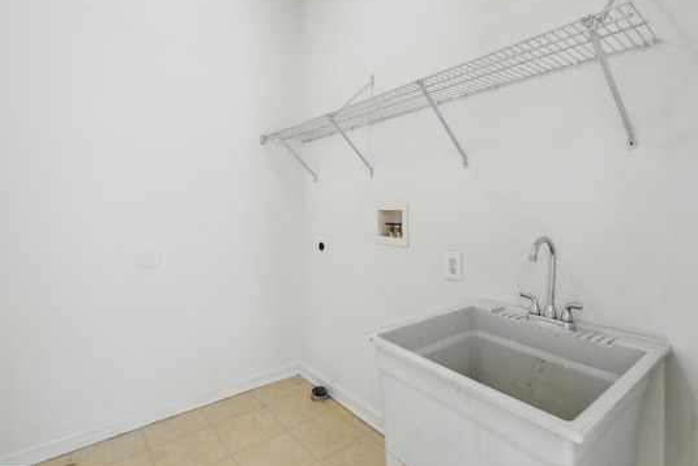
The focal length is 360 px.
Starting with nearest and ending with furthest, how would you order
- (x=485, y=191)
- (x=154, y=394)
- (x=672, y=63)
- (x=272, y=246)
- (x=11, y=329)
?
(x=672, y=63) → (x=485, y=191) → (x=11, y=329) → (x=154, y=394) → (x=272, y=246)

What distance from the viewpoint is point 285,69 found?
8.65ft

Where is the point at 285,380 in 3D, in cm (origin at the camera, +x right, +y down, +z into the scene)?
(-46, 108, 271)

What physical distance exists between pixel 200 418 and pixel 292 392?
0.58 metres

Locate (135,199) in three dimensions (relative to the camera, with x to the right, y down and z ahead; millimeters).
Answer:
(-1231, -200, 2122)

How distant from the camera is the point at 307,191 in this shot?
2699mm

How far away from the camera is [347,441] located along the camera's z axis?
6.52ft

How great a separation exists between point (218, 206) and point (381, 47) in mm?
1427

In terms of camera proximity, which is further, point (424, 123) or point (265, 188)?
point (265, 188)

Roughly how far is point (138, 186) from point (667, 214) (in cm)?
243

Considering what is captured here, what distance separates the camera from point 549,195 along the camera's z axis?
1280 mm

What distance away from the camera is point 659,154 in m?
1.02

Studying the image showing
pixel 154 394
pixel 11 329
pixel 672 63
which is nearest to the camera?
pixel 672 63

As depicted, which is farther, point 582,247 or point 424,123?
point 424,123

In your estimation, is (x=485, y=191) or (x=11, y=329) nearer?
(x=485, y=191)

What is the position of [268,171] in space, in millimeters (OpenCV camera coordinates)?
(-578, -447, 2597)

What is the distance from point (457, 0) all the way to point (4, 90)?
2.18 meters

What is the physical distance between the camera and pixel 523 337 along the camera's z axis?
1.29 metres

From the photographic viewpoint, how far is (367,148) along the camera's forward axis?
2.11m

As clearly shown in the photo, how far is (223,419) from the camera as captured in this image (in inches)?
88.2

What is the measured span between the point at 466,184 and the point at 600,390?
34.8 inches

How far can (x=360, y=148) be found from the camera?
7.09 feet

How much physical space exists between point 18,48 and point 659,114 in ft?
8.85
